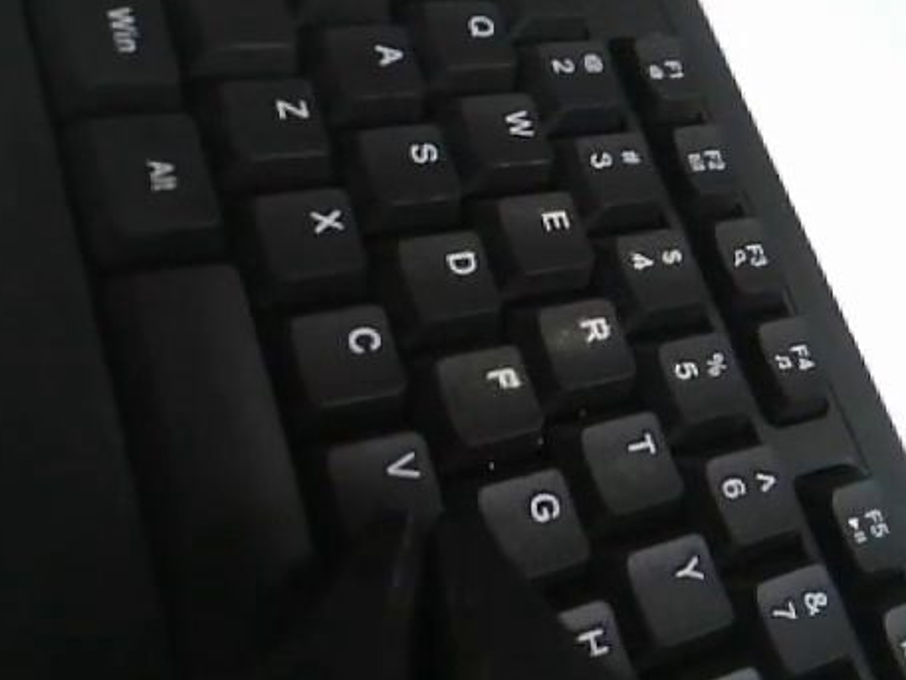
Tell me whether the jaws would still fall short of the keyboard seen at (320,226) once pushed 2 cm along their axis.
yes
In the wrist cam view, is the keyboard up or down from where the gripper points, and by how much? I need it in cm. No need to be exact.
up by 4 cm
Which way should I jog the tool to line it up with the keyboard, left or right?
left
